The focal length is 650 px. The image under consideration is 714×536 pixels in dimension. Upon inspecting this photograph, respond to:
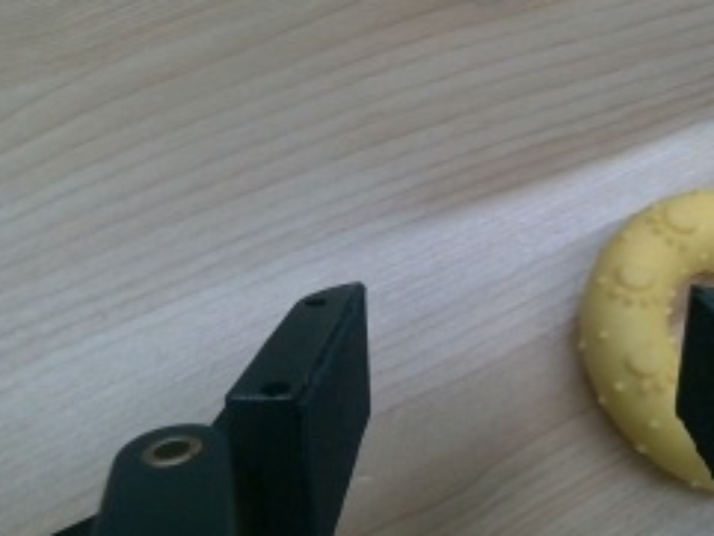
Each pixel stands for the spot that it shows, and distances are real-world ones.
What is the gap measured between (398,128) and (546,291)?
59mm

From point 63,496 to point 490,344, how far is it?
93 mm

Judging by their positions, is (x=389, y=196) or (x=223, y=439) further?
(x=389, y=196)

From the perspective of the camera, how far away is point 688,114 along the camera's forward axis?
0.559 feet

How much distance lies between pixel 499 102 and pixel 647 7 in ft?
0.20

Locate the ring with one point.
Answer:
(662, 315)

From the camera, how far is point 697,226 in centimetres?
13.0

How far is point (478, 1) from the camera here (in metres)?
0.19

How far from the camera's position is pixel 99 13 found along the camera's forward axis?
0.20 m

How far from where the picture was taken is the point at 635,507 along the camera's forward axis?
0.415 ft

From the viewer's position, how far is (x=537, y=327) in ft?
0.48

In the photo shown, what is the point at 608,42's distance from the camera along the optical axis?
0.18 meters

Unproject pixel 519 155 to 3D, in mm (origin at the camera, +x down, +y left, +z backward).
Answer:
(-30, -43, -167)

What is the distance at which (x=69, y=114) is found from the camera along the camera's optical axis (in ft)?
0.59

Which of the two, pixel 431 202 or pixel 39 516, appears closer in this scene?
pixel 39 516

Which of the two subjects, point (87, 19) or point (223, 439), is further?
point (87, 19)

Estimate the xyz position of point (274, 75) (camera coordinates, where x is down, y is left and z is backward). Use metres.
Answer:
(-0.052, 0.021, -0.183)
